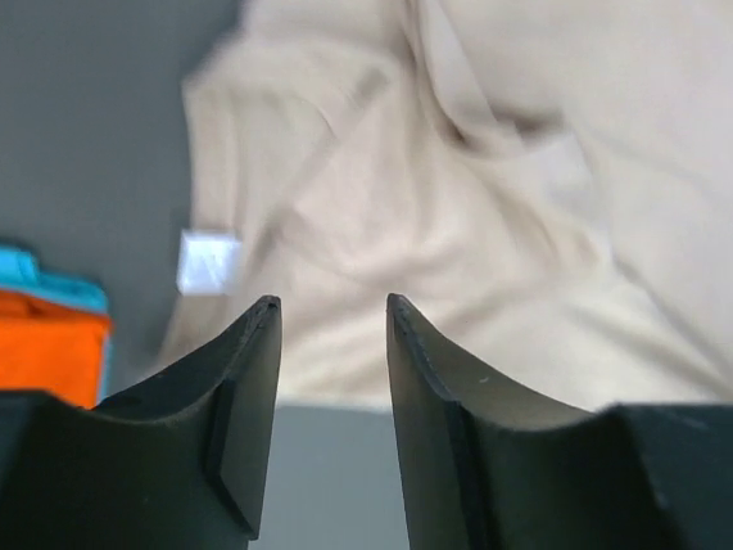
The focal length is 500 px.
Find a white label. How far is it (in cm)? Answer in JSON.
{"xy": [209, 255], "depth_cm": 26.8}
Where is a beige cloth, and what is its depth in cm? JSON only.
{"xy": [478, 125], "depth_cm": 26.4}
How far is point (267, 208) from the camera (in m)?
0.265
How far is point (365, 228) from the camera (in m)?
0.276
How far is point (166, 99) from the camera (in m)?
0.242
